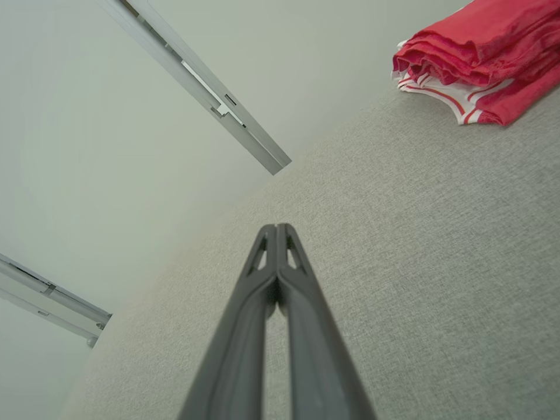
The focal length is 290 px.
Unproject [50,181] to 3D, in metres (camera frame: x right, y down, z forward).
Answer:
(-0.723, -0.091, 0.860)

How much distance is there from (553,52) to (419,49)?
98 millimetres

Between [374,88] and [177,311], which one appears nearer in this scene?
[177,311]

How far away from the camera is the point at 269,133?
78.8cm

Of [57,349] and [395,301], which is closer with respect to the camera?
[395,301]

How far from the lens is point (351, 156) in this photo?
0.359 m

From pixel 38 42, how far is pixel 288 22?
2.005 ft

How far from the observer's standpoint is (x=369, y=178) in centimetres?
30.3

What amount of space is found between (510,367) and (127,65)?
0.854m

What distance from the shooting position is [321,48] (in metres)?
0.671

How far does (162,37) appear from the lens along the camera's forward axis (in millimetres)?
650

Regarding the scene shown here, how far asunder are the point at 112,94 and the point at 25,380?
103.6cm

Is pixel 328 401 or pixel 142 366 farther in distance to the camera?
pixel 142 366

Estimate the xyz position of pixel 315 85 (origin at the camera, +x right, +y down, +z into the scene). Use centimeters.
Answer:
(9.0, -31.0, 71.8)

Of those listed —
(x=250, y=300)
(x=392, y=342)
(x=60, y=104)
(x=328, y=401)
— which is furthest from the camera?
(x=60, y=104)

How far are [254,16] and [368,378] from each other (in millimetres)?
709

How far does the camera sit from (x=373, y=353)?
0.631ft

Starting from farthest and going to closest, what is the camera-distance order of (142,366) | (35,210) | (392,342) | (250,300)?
(35,210) > (142,366) > (392,342) > (250,300)

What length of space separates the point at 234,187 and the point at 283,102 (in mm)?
296

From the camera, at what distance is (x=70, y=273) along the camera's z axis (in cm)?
108.8

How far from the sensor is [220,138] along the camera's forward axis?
0.799m

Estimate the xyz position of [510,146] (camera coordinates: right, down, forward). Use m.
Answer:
(0.172, -0.048, 0.217)

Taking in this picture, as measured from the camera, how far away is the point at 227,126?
2.559 feet
